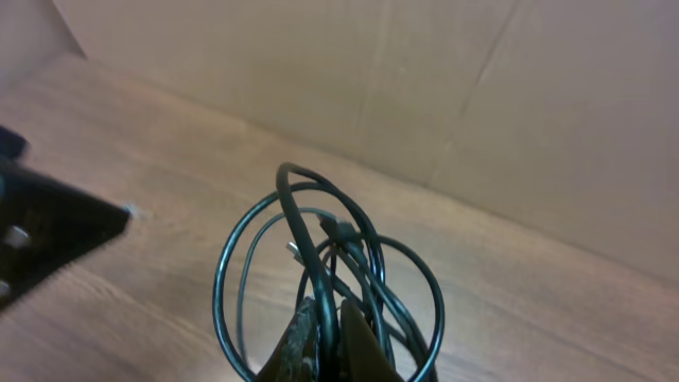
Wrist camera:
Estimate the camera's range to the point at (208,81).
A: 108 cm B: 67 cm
B
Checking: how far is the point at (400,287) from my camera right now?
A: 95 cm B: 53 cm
B
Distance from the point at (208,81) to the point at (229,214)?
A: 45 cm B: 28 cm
B
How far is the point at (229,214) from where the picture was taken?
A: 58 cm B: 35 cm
A
